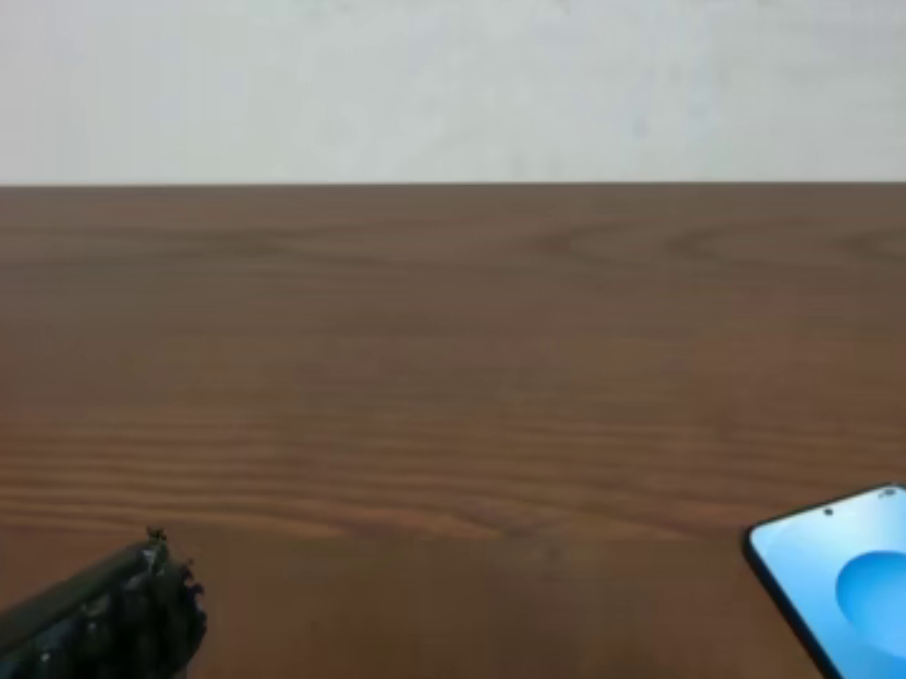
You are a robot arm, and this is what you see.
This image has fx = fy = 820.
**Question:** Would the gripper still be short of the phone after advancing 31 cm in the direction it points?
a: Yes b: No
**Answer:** b: No

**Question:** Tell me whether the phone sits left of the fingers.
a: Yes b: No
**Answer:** b: No

